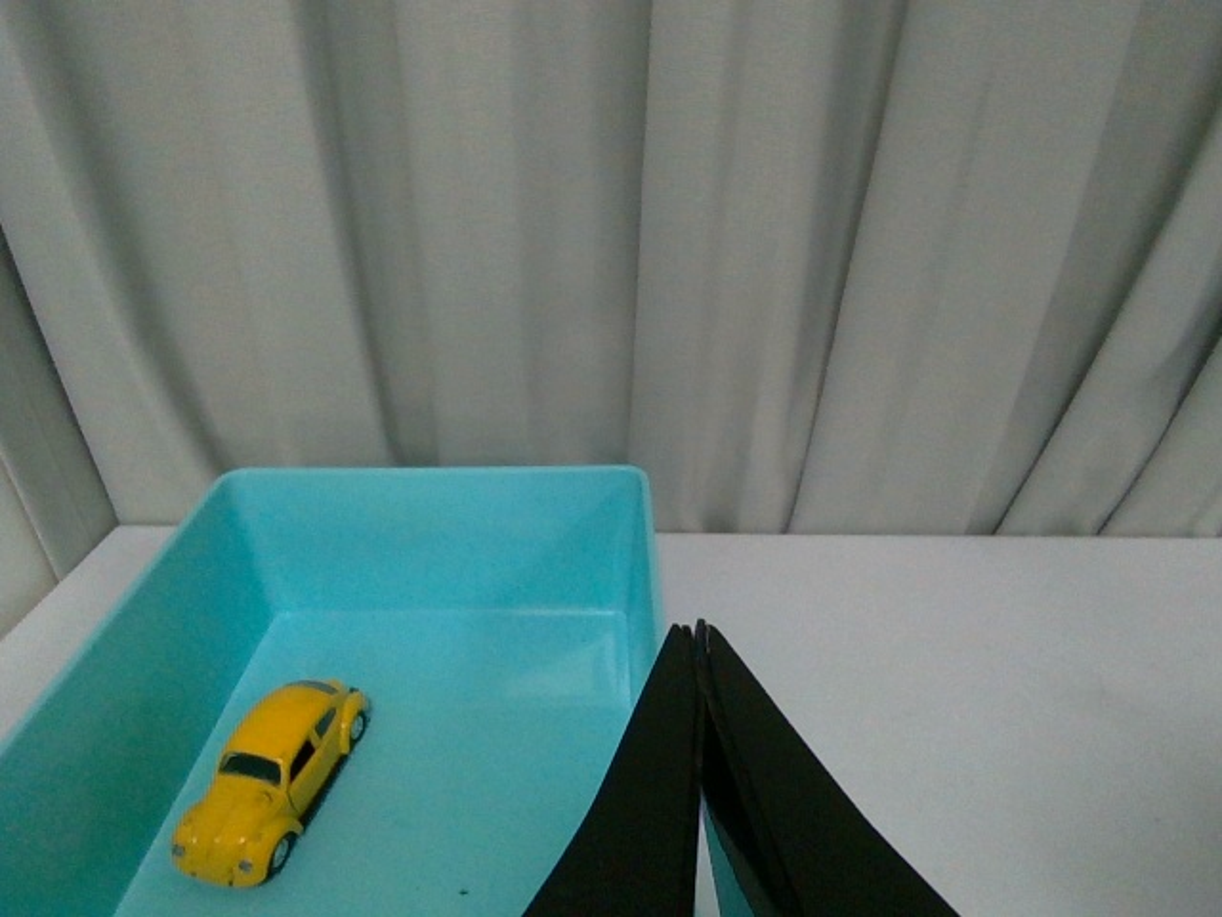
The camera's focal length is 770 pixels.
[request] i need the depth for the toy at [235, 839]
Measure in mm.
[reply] Approximately 313 millimeters.
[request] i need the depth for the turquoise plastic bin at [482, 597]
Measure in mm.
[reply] Approximately 472 millimeters.
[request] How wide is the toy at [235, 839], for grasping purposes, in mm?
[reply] Looks like 47 millimeters.
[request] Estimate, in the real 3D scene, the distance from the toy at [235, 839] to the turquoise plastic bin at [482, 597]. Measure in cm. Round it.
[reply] The distance is about 19 centimeters.
